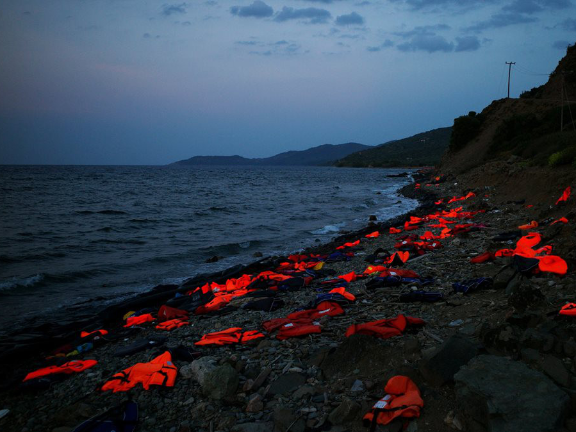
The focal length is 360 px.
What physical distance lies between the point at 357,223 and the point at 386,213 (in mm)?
3875

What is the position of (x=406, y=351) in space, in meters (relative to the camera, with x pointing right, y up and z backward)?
(1.39, -1.59, -4.19)

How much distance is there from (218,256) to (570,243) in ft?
37.6

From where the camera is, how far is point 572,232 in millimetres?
6779

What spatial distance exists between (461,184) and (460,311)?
25.1 m

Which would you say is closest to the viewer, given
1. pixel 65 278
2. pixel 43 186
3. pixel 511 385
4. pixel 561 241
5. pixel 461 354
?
pixel 511 385

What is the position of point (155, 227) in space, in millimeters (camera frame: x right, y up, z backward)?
(-7299, -658, -20091)

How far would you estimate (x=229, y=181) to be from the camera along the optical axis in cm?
6593

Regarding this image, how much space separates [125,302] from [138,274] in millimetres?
3392

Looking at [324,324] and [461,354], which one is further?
[324,324]

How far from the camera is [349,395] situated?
3.70 meters

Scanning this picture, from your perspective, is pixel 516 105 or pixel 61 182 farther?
pixel 61 182

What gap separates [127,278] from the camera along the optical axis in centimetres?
1172

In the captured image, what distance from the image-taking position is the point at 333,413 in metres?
3.43

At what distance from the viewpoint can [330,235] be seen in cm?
1776

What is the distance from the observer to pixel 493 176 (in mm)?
21505

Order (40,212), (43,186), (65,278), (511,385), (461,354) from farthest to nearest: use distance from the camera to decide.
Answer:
(43,186) > (40,212) > (65,278) > (461,354) > (511,385)

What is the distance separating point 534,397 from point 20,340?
8.55 meters

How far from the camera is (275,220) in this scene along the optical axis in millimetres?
22654

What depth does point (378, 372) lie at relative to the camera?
13.0 ft

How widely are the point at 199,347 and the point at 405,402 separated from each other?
339 centimetres

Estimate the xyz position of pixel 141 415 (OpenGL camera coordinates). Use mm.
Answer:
(-1613, -2203, -4034)
